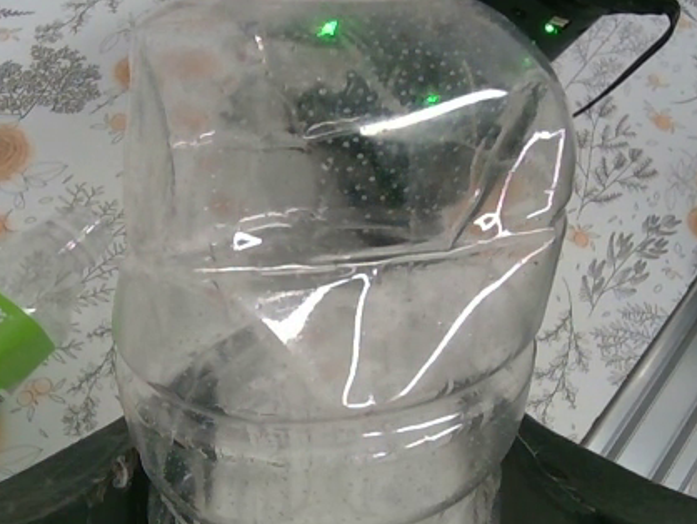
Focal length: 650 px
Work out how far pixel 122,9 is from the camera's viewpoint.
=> I'd estimate 462 millimeters.
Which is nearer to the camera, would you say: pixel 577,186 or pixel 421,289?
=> Should be pixel 421,289.
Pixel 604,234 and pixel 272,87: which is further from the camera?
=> Pixel 604,234 is further.
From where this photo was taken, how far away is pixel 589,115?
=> Around 505 millimeters.
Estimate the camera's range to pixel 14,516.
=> Its depth is about 68 millimeters.
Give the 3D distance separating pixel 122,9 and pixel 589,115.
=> Straight line: 349 millimeters.
